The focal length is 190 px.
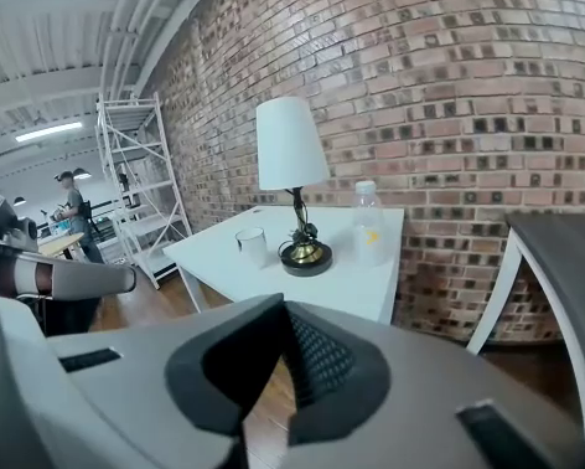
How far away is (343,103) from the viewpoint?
1.987ft

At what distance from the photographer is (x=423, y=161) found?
557 mm

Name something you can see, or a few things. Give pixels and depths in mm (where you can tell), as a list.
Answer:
- lamp (290, 142): 311 mm
- person (73, 204)

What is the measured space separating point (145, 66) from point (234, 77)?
2.039 m

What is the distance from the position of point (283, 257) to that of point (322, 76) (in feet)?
2.345

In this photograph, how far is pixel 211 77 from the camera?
2.915 ft

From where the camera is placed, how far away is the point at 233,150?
1.057 m

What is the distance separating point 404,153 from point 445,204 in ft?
0.783

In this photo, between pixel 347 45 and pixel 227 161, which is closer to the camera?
pixel 347 45

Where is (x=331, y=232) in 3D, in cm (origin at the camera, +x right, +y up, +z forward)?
(13.0, 0.5, 62.0)

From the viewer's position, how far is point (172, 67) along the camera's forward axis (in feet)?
3.489

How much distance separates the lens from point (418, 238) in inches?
27.04

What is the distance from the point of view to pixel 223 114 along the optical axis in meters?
0.973

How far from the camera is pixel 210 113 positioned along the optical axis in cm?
103.6

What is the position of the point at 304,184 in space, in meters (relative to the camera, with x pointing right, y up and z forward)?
(0.022, 0.092, 0.333)

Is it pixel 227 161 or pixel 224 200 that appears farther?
pixel 224 200

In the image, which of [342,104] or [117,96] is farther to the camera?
[117,96]

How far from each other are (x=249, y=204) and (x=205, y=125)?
68.3 cm
